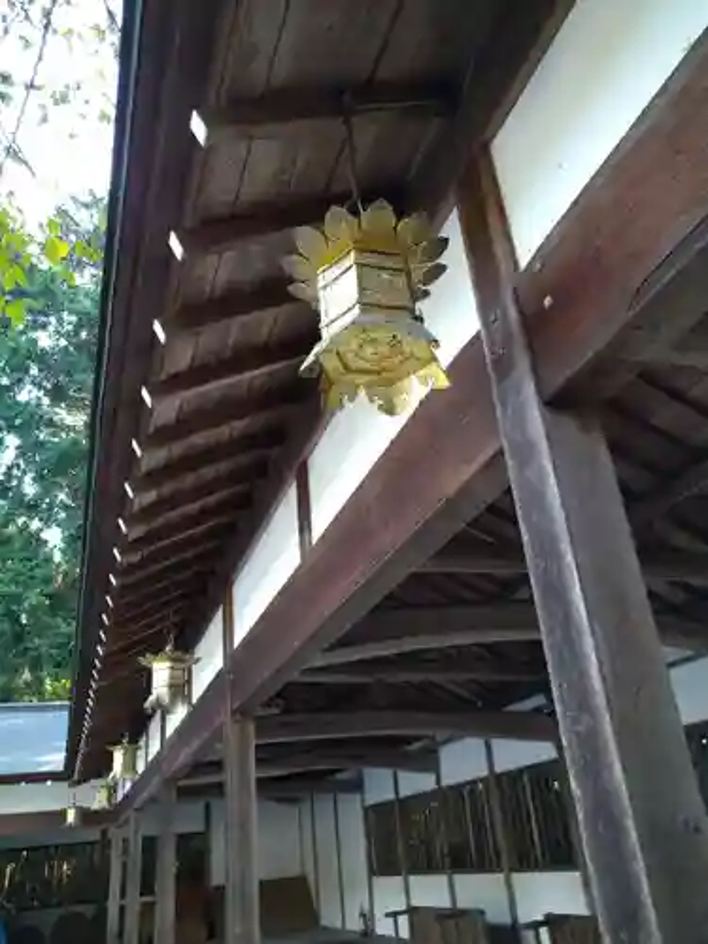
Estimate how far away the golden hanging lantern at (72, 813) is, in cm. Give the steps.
Edges: (73, 799), (72, 827)
Physical size ≈ 38.4 cm
Size in pixels = sqrt((73 - 72)^2 + (827 - 799)^2) = 28 px
Focal length ≈ 810 px
Distance from the camera = focal length * physical size / size in pixels = 810 * 38.4 / 28 = 1110.9 cm
